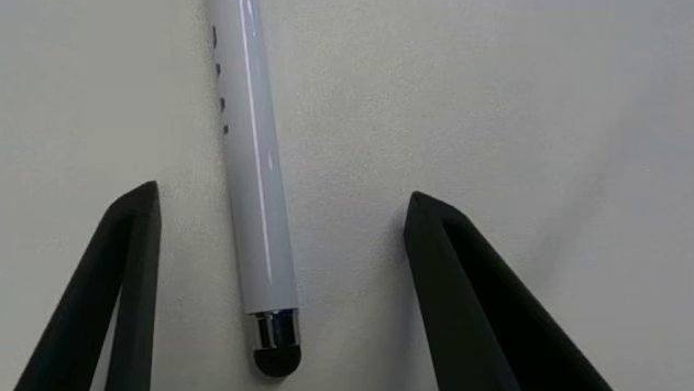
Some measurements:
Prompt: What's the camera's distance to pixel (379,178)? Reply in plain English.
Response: Pixel (379,178) has a depth from the camera of 11.4 cm.

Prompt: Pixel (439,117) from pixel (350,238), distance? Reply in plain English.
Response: Between pixel (439,117) and pixel (350,238), the distance is 2.4 cm.

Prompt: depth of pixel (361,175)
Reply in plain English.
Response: Pixel (361,175) sits 11.4 cm from the camera.

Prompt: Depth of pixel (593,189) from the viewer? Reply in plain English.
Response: The depth of pixel (593,189) is 12.0 cm.

